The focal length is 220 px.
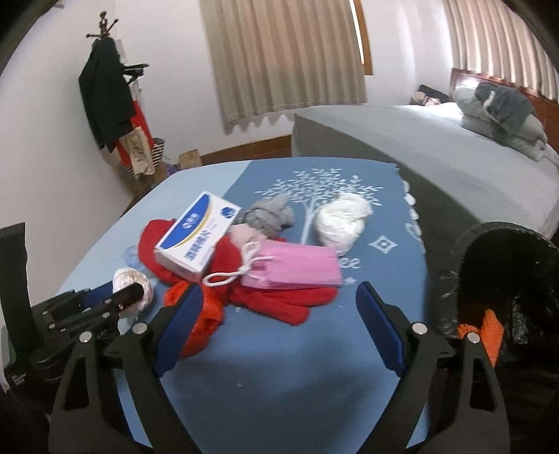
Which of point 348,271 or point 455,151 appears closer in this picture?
point 348,271

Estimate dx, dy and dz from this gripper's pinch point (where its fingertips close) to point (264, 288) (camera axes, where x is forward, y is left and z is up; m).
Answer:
(0.044, 0.015, -0.012)

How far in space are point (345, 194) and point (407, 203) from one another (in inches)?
5.20

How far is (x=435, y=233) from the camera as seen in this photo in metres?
0.477

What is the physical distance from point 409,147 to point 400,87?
7.358ft

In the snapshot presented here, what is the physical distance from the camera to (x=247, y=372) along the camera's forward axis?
0.140 metres

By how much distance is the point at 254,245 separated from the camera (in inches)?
7.05

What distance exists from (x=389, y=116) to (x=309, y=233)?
1.218m

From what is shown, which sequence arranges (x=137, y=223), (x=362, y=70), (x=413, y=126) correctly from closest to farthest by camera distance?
(x=137, y=223), (x=413, y=126), (x=362, y=70)

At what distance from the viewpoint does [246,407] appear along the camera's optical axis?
0.381 ft

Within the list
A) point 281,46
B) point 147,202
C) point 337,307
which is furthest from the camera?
point 281,46

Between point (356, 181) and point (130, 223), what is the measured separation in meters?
0.462

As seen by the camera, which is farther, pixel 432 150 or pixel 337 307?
pixel 432 150

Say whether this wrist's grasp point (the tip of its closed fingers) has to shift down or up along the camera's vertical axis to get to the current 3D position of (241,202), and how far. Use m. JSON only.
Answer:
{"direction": "up", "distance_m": 0.081}

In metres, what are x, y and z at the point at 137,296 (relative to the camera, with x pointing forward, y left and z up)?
(0.166, 0.138, -0.065)

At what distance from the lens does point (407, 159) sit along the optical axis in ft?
1.851

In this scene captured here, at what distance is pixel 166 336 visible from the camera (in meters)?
0.068

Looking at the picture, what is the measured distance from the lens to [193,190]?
43.5 centimetres

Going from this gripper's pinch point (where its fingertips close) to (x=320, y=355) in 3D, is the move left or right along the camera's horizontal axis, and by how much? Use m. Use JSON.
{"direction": "right", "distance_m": 0.030}

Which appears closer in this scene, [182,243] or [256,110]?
[182,243]

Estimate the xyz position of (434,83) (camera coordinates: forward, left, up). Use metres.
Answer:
(1.723, -1.970, 1.871)

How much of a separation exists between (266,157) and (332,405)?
223.3cm

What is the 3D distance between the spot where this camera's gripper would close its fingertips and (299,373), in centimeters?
7.4

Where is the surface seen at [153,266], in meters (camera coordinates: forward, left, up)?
(0.215, 0.148, -0.043)

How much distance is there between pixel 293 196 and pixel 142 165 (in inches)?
52.68

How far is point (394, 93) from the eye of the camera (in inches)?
76.98

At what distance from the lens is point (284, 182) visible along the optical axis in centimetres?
38.6
